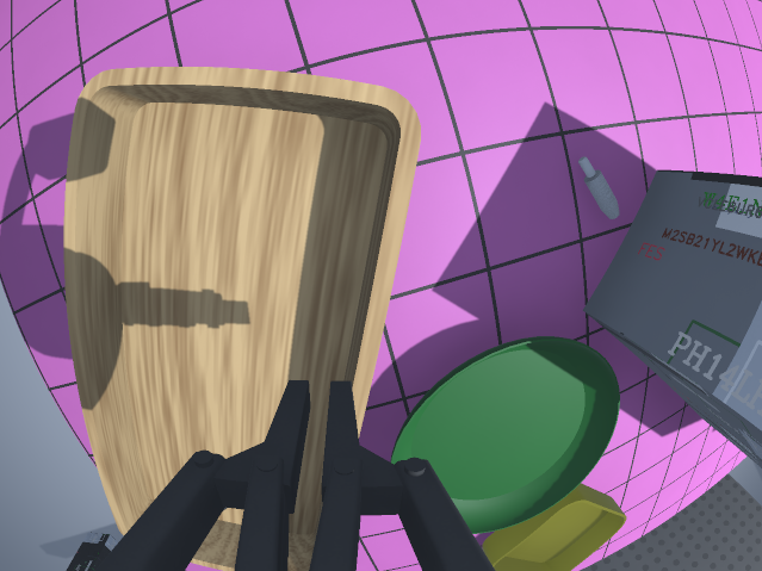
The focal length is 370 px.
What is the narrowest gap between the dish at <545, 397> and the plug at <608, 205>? Approx. 68 mm.
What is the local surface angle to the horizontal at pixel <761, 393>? Approx. 90 degrees.
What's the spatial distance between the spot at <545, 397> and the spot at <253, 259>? Approx. 178 mm.
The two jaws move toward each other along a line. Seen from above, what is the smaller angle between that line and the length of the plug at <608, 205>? Approx. 47 degrees.
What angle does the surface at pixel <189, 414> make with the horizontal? Approx. 0 degrees.
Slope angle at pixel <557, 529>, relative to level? Approx. 0 degrees.
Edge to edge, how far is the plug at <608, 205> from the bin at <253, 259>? Approx. 93 mm.
